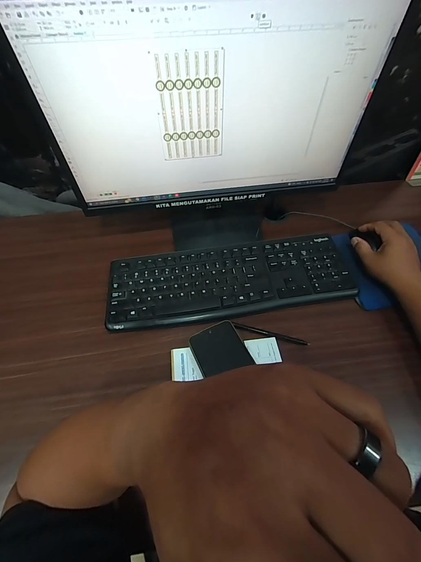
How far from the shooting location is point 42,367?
403mm

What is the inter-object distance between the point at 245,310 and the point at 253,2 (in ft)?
1.300

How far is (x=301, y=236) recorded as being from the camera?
520mm

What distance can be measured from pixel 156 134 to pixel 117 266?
238 mm

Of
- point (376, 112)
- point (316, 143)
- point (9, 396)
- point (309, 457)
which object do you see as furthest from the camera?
point (376, 112)

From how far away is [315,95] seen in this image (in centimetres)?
38.5

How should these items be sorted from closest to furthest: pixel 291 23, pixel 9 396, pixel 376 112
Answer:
pixel 291 23, pixel 9 396, pixel 376 112

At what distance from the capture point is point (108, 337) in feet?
1.425

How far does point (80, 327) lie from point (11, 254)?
253mm

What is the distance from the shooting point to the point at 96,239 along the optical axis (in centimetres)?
57.0

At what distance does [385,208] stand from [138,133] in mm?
685

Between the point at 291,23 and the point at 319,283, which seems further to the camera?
the point at 319,283

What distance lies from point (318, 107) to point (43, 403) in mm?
608

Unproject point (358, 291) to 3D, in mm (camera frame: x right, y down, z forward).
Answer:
(262, 18, 453)

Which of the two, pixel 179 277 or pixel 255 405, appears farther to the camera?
pixel 179 277

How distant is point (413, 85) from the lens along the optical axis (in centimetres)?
50.5

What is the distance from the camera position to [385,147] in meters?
0.614

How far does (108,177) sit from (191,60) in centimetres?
21.4

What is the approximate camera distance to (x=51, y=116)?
1.155ft

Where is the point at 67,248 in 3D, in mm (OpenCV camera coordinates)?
(-310, -70, 555)

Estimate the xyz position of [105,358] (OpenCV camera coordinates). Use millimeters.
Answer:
(-169, 124, 411)

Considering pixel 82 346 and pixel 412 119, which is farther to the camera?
pixel 412 119

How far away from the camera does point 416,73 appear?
49.0cm
